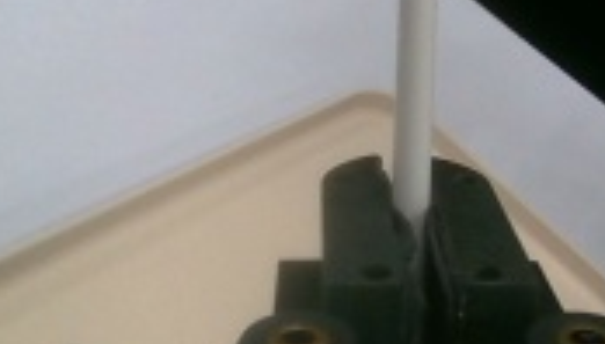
1. is there a stick here
Yes.
2. How far away from the viewer does point (179, 342) sit in mm?
279 millimetres.
